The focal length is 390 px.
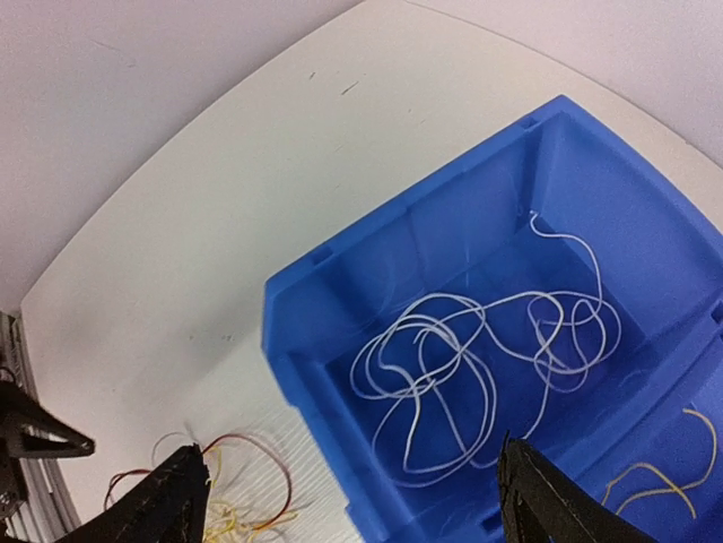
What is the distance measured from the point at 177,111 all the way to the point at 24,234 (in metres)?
0.268

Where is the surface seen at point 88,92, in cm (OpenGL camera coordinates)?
(-30.9, 21.0, -34.7)

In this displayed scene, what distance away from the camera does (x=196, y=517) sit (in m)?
0.083

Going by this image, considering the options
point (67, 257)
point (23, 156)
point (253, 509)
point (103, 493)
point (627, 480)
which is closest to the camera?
point (627, 480)

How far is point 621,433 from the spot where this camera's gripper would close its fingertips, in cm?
11.0

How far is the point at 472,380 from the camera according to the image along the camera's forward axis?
9.69 inches

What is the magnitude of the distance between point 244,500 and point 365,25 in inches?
21.80

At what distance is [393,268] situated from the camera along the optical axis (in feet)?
0.731

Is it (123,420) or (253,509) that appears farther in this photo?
(123,420)

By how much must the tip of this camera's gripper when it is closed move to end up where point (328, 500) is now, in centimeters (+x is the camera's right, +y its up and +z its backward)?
(-1.7, -10.7, -14.5)

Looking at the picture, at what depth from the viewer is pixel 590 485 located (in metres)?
0.116

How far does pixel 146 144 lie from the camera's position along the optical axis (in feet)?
1.466

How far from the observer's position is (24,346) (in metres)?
0.385

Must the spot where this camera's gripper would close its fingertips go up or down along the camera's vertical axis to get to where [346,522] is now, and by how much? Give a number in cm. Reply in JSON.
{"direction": "down", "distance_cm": 11.9}

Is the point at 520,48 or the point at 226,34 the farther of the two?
the point at 226,34

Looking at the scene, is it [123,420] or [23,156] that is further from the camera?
[23,156]

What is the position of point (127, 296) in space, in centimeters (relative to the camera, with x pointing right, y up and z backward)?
(-23.7, -2.6, -36.0)

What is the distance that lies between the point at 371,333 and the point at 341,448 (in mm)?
92

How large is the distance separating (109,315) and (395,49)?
1.466ft

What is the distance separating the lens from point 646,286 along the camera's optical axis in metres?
0.197

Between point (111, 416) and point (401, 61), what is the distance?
0.488 metres

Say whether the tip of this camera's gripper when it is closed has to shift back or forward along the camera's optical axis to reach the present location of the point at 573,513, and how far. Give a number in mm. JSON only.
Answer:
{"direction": "back", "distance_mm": 38}

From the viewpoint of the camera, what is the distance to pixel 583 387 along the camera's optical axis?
222mm

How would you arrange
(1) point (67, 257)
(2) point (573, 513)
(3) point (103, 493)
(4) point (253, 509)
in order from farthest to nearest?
(1) point (67, 257)
(3) point (103, 493)
(4) point (253, 509)
(2) point (573, 513)

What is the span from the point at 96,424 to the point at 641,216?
47.3 cm

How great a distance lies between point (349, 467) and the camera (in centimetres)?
19.2

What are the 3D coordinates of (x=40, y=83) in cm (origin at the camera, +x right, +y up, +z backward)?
(-34.7, 20.9, -29.6)
